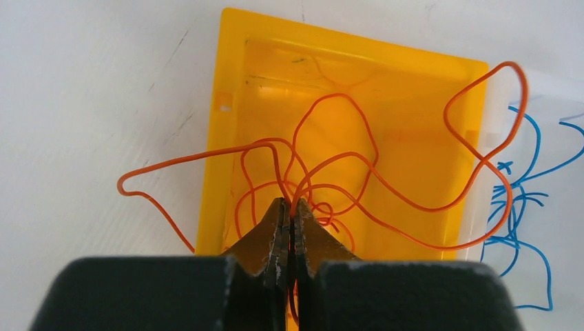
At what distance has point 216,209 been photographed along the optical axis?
0.442 ft

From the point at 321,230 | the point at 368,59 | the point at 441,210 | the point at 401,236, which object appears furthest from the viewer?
the point at 401,236

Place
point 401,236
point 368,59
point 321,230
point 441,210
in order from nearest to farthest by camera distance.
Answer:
1. point 321,230
2. point 368,59
3. point 441,210
4. point 401,236

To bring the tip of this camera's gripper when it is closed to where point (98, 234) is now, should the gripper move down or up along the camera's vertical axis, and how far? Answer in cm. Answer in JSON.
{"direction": "down", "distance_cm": 2.3}

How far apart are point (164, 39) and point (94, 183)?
0.10 m

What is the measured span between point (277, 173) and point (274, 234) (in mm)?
99

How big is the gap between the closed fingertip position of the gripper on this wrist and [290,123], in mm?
65

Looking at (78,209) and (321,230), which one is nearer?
(321,230)

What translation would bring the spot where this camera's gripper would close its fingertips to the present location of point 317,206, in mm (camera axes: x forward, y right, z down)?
(53, 16, 7)

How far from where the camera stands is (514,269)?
0.814 feet

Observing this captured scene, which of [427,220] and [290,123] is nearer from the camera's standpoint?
[427,220]

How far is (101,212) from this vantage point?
184 mm

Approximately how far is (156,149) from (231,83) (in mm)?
87

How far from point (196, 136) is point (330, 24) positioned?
0.12 metres

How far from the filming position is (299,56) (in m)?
0.14

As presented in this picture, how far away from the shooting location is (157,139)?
7.37 inches

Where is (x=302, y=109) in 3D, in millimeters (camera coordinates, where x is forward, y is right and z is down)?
(194, 4, -38)

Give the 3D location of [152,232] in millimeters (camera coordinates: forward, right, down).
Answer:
(191, -92, 41)

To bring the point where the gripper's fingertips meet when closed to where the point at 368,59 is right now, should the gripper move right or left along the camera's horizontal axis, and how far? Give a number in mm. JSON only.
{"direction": "right", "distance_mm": 35}

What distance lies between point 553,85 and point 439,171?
0.17m

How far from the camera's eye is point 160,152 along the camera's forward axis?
18.8cm

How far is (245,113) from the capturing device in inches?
7.35

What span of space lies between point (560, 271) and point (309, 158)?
0.829 feet

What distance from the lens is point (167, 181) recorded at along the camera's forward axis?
0.19 m

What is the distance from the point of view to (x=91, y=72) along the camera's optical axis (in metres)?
0.18

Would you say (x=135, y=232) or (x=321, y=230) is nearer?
(x=321, y=230)

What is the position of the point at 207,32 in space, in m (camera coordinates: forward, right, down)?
(0.187, -0.056, -0.085)
